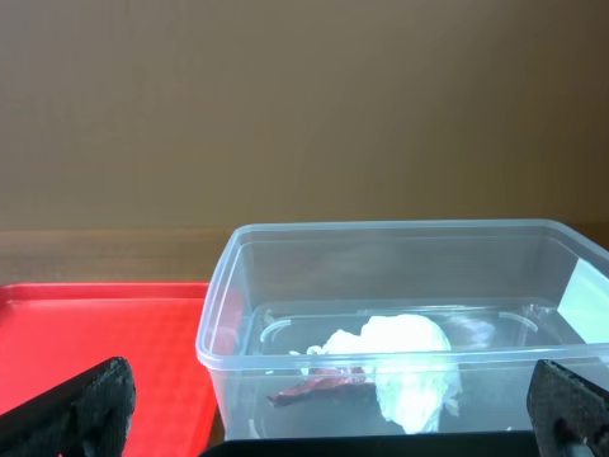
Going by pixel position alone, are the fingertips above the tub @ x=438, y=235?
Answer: No.
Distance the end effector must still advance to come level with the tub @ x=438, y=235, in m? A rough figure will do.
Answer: The tub @ x=438, y=235 is 0.29 metres ahead.
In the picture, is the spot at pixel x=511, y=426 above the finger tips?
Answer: No.
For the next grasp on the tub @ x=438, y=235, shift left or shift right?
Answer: Right for the tub @ x=438, y=235.
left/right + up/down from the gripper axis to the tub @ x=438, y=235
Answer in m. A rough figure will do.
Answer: It's 0.10 metres right and 0.10 metres down.
